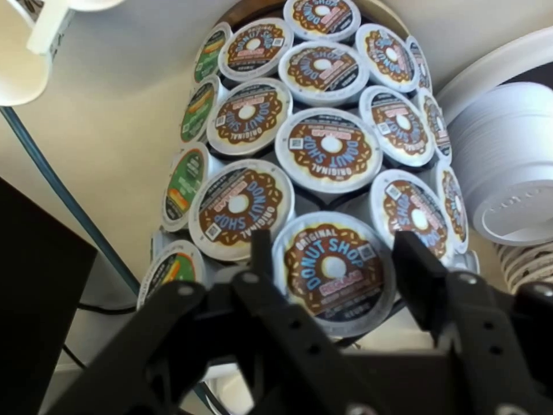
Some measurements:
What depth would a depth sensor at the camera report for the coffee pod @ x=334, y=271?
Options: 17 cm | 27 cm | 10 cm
17 cm
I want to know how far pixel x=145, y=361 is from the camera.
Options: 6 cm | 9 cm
9 cm
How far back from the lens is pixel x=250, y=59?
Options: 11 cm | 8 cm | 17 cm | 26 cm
26 cm
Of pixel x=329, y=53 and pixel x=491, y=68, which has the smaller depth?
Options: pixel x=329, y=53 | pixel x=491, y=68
pixel x=329, y=53
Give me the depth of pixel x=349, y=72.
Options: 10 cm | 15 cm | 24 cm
24 cm
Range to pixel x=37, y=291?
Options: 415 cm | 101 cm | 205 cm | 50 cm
50 cm
